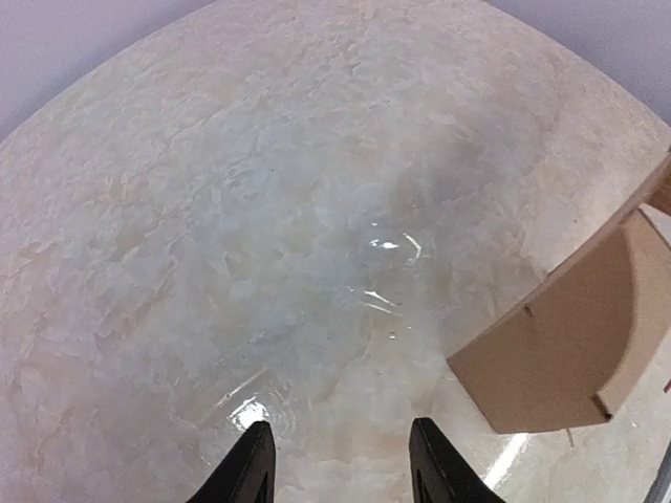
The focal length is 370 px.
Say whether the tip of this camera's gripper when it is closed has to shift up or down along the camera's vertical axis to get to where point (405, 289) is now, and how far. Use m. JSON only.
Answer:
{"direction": "up", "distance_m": 0.026}

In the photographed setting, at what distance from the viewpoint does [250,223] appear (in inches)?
10.13

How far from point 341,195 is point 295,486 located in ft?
0.652

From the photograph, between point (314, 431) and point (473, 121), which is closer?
point (314, 431)

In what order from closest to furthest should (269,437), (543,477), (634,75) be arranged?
(269,437)
(543,477)
(634,75)

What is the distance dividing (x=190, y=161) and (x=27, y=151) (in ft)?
0.708

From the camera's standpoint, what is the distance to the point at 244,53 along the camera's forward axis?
0.353 m

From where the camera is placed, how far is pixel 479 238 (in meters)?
0.259

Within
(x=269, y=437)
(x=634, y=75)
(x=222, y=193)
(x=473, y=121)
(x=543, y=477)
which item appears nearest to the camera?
(x=269, y=437)

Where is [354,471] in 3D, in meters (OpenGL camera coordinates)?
(0.010, -0.125, -0.187)

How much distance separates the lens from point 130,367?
0.207 metres

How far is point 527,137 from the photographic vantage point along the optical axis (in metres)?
0.311

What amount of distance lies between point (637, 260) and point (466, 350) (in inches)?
4.09

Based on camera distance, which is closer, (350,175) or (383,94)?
(350,175)

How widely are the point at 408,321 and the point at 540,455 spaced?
12.9cm

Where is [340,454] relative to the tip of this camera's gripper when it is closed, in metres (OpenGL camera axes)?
(0.001, -0.065, -0.097)

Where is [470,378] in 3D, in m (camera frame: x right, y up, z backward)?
(0.078, -0.074, -0.198)

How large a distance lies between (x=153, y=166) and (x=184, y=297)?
12.5 centimetres

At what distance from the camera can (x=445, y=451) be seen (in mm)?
73

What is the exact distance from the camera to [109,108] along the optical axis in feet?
1.034

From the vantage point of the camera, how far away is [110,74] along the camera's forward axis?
34.3cm

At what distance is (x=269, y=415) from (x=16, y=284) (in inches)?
9.41

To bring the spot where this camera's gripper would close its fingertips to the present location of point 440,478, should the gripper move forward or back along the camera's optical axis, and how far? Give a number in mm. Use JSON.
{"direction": "back", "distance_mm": 30}

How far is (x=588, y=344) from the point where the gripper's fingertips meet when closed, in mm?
87

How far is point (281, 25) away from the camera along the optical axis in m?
0.383

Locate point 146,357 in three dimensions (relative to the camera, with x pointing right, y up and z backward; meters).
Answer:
(-0.123, -0.068, -0.211)

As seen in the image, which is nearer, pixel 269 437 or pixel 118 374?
pixel 269 437
